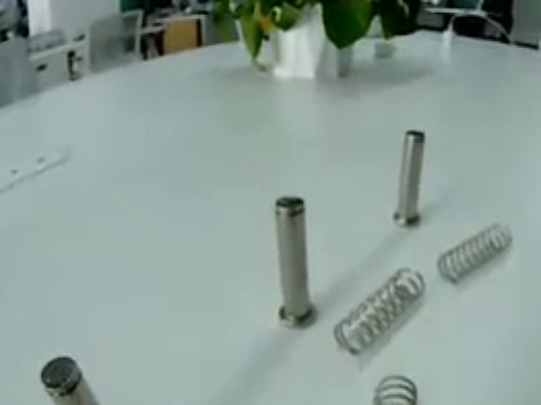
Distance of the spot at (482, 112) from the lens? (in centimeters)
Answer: Approximately 51 cm.
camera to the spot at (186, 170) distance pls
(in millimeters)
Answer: Approximately 369 mm.
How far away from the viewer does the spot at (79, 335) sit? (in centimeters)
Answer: Approximately 20 cm.
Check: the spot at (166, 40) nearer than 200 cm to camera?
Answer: No.
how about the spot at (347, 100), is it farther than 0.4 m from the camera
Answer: Yes.
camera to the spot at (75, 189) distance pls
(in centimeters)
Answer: Approximately 36 cm.
